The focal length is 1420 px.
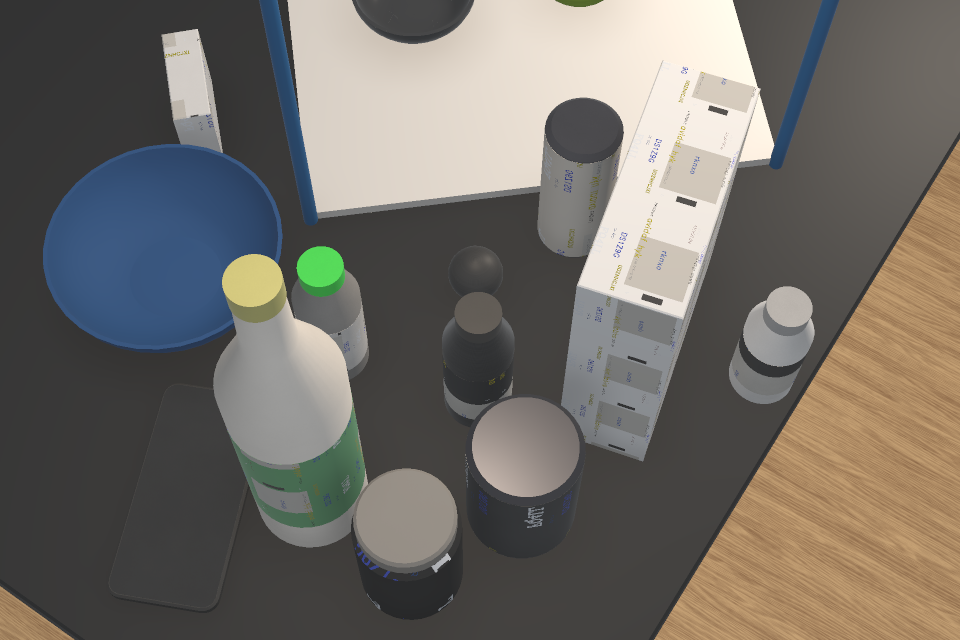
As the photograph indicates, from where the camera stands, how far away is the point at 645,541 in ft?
3.141

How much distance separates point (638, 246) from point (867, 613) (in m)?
1.159

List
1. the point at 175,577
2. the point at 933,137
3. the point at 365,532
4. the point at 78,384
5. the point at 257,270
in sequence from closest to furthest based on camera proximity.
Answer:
the point at 257,270, the point at 365,532, the point at 175,577, the point at 78,384, the point at 933,137

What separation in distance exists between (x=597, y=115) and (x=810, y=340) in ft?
0.677

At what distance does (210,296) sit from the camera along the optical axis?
3.405ft

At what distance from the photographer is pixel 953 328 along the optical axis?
2007mm

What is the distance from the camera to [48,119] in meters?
1.115

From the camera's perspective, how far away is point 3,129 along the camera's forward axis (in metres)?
1.110

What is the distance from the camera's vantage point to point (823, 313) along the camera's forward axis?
40.86 inches

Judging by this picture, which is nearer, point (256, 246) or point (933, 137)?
point (256, 246)

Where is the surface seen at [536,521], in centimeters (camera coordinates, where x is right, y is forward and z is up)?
(3.5, 88.4, -12.5)

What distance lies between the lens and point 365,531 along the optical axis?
84.4cm

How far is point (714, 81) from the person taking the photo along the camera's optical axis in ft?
2.850

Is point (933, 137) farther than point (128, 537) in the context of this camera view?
Yes

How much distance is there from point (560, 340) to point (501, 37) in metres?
0.271

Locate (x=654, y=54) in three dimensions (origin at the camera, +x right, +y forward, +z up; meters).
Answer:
(0.139, 1.135, 0.212)

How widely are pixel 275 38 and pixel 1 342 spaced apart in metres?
0.326
